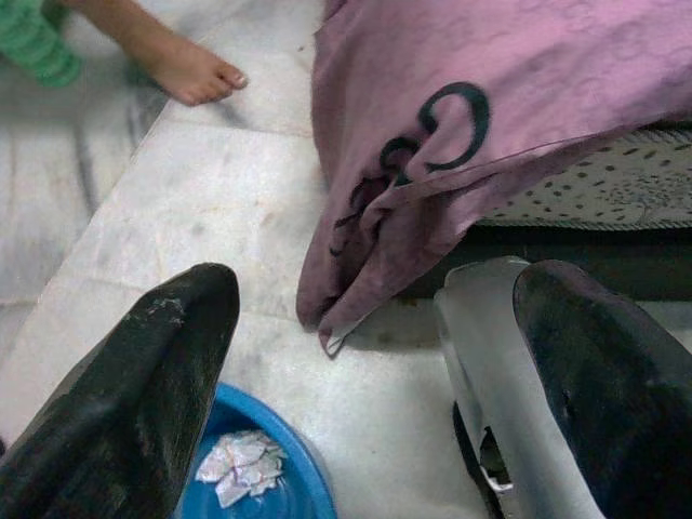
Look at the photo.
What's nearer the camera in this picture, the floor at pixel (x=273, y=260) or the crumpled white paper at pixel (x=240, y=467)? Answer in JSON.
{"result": "crumpled white paper"}
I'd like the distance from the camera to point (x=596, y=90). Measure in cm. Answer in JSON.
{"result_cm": 17.5}
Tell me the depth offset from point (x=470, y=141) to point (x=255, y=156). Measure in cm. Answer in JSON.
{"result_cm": 51.7}
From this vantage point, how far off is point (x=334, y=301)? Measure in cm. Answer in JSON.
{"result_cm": 47.7}
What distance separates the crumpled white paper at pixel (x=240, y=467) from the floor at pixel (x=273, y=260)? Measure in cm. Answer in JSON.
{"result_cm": 28.0}
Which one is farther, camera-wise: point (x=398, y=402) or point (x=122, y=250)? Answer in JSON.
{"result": "point (x=122, y=250)"}
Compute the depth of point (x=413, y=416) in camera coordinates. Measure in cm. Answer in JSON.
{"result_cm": 55.3}
